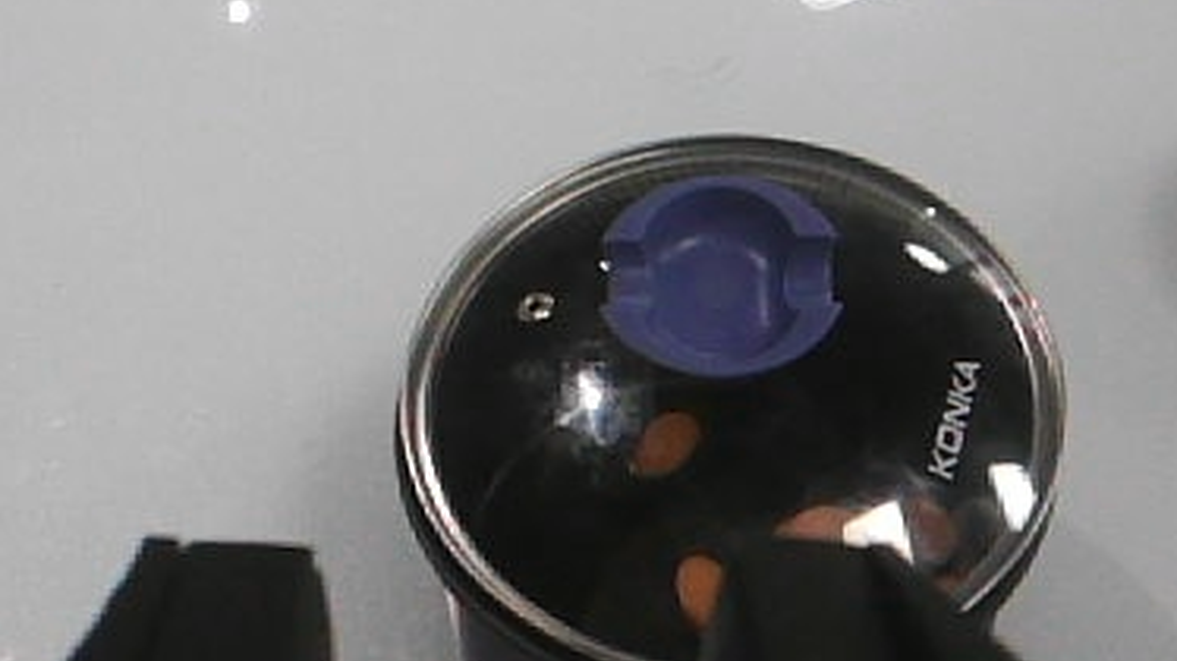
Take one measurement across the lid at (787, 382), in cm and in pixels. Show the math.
True size ≈ 17.4 cm
Edge pixels: (406, 478), (1044, 318)
Size in the image = √((1044 − 406)² + (478 − 318)²) = 658 px
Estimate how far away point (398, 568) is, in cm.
48.3
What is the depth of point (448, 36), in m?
0.660
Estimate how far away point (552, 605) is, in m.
0.373
